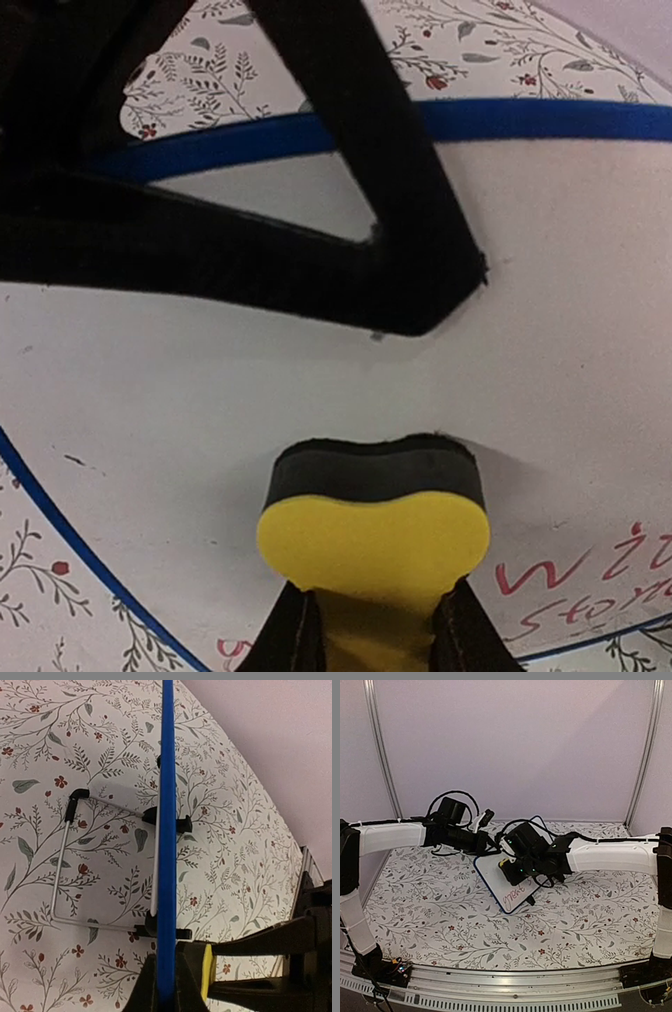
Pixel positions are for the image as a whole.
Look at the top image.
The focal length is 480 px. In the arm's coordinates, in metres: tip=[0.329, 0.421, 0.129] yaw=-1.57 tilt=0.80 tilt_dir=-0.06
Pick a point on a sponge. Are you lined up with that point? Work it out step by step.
Sponge: at (372, 526)
Where the gripper would land, going straight down: (376, 579)
Error right in the picture ~ -0.002 m
Error up in the picture ~ 0.013 m
Picture right, in the arm's axes = (cos(yaw), sin(yaw)) = (cos(-1.57), sin(-1.57)) = (0.001, -1.000)
Picture up, in the arm's axes = (-sin(yaw), cos(yaw)) = (1.000, 0.001)
Move = error right * picture right + error up * picture up = -0.002 * (0.001, -1.000) + 0.013 * (1.000, 0.001) = (0.013, 0.002) m
New position = tip + move = (0.329, 0.421) + (0.013, 0.002) = (0.342, 0.423) m
Distance to move = sqrt(0.013**2 + 0.002**2) = 0.013 m
Lined up (within 0.02 m)? 0.013 < 0.02, so yes
